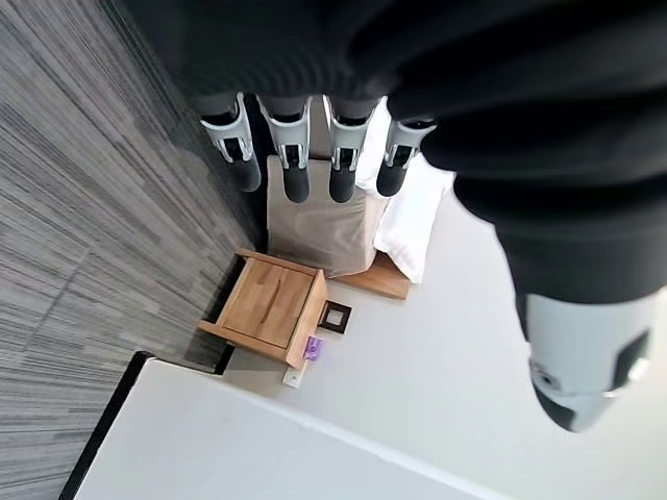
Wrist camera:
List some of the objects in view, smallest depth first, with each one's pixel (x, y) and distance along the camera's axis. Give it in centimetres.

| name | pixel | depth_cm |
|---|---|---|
| wooden nightstand | [274, 305] | 132.4 |
| purple box | [313, 348] | 145.4 |
| white pillow | [404, 229] | 145.8 |
| white power outlet | [293, 377] | 148.1 |

